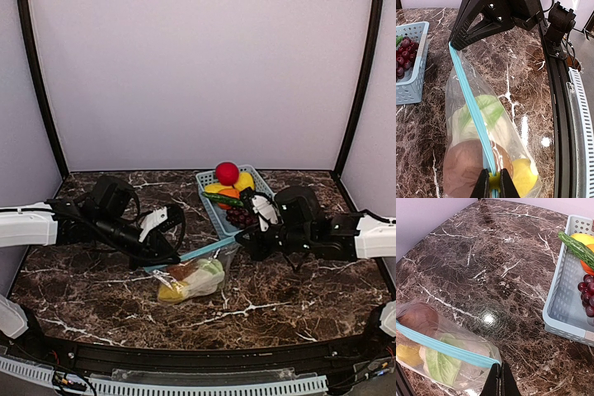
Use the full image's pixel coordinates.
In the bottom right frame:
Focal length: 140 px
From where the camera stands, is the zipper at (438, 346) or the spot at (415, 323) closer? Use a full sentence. Looking at the zipper at (438, 346) and the spot at (415, 323), what sits nearer the lens is the zipper at (438, 346).
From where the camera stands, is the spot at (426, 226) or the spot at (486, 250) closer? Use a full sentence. Looking at the spot at (426, 226) and the spot at (486, 250), what sits nearer the lens is the spot at (486, 250).
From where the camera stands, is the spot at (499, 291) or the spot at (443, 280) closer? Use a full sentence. Looking at the spot at (499, 291) and the spot at (443, 280), what sits nearer the lens is the spot at (499, 291).
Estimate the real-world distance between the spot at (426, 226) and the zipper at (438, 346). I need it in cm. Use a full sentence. Measured in 3D, the distance from the spot at (426, 226) to the zipper at (438, 346) is 67.8 cm.
